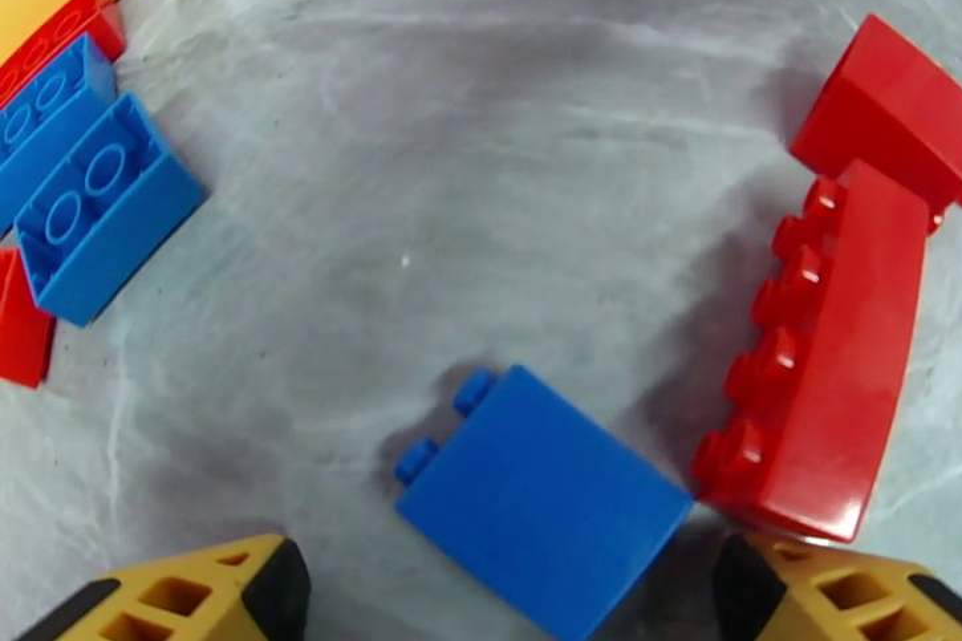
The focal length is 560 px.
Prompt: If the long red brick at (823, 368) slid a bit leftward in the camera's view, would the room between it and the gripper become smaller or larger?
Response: smaller

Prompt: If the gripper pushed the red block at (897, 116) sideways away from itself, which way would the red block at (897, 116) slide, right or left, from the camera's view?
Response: right

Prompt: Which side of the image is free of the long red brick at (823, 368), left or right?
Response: left

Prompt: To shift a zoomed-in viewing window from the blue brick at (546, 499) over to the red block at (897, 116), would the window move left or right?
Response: right

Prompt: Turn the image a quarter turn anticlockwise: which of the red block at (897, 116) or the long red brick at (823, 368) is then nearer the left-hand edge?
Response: the red block

